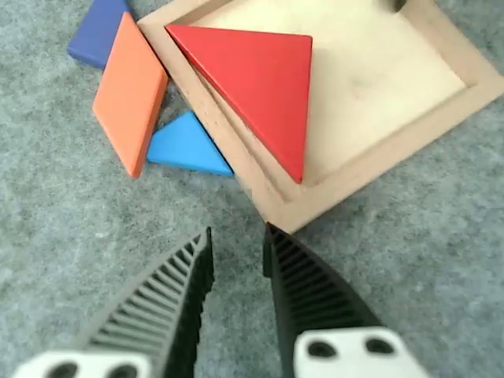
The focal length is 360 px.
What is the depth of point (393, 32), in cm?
16.6
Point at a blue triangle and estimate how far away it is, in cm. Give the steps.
Position in the image: (184, 146)
Edge pixels: (189, 168), (198, 119)
Apparent size = sqrt((198 - 189)^2 + (168 - 119)^2) = 50 px
True size: about 2.2 cm
Depth = focal length * true size / apparent size = 360 * 2.2 / 50 = 15.8 cm
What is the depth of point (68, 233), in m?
0.153
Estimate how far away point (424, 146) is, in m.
0.155
